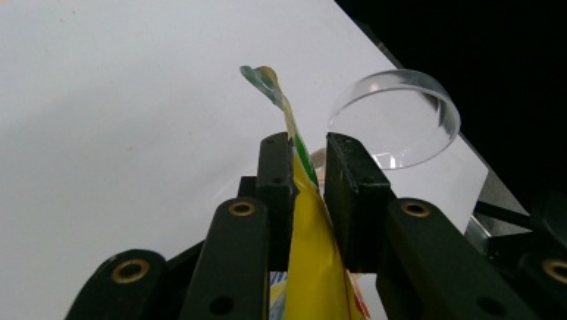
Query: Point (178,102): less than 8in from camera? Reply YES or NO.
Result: NO
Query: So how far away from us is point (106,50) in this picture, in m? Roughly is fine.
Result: 0.28m
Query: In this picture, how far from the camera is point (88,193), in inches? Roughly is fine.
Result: 10in
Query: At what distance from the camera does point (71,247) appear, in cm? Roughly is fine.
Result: 23cm
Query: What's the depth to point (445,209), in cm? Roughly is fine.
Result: 41cm
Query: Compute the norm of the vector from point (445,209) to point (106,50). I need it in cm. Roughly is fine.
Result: 42cm
